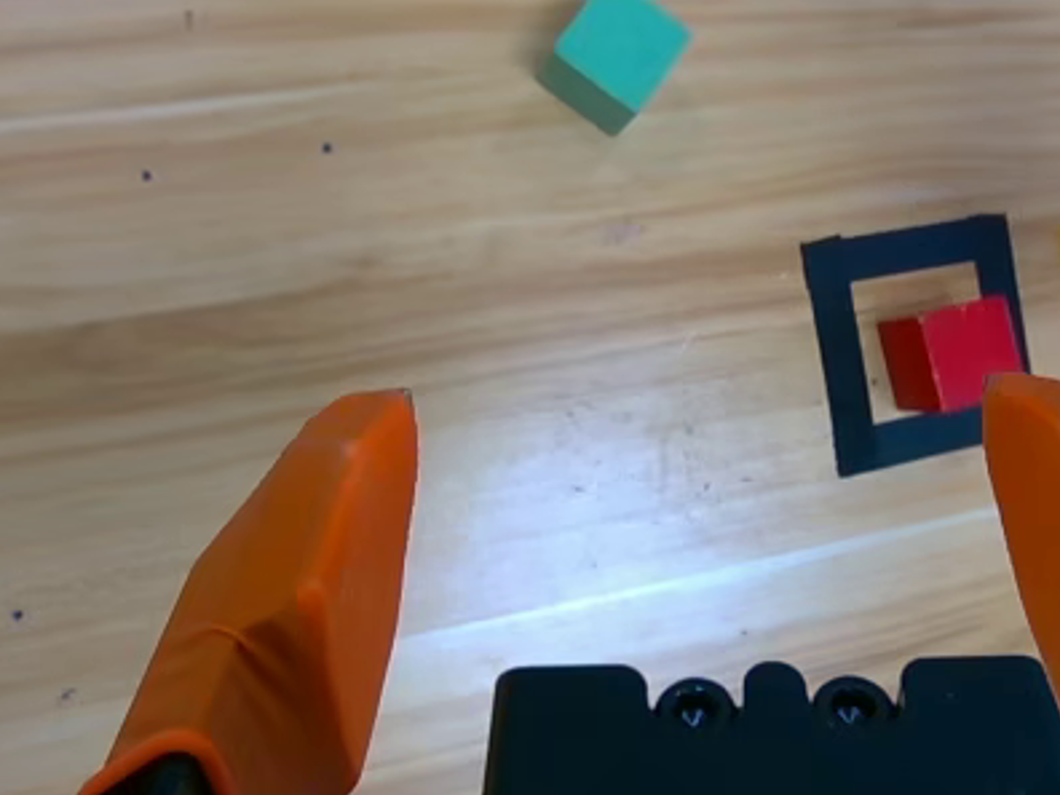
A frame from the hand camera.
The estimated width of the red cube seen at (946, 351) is 5.2 cm.
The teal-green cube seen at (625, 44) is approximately 3.9 cm in width.
